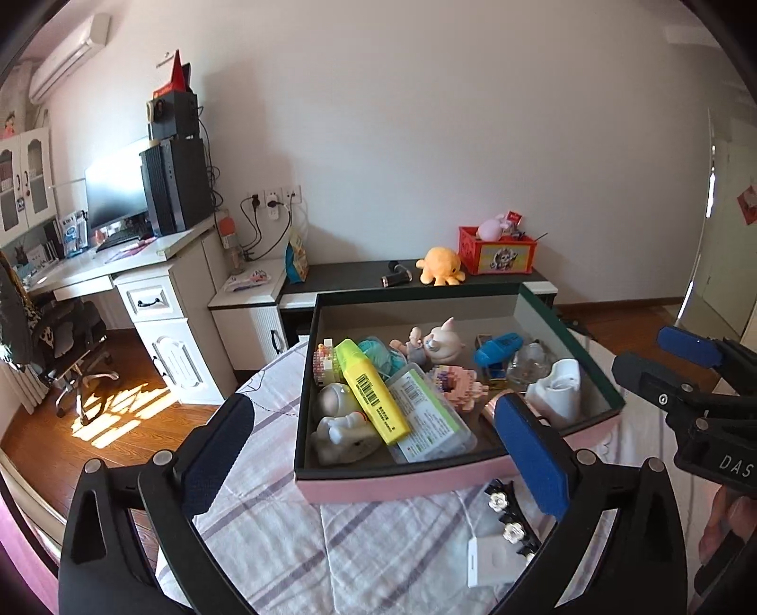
To grasp the yellow highlighter, the gripper must open about 2.4 cm.
